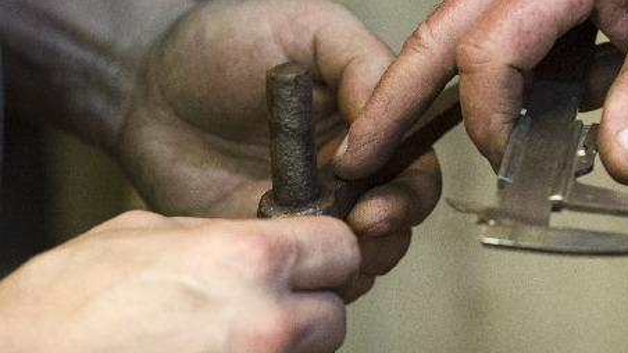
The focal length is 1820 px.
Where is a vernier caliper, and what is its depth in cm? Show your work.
Position in the image: (559, 167)
Edge pixels: (556, 42), (559, 250)
Apparent span = √((559 − 556)² + (250 − 42)²) = 208 px
Real span ≈ 7.8 cm
Depth = focal length × real span ÷ apparent span = 1820 × 7.8 ÷ 208 = 68.2 cm
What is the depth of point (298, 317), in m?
0.652
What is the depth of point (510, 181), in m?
0.677
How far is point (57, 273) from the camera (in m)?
0.647
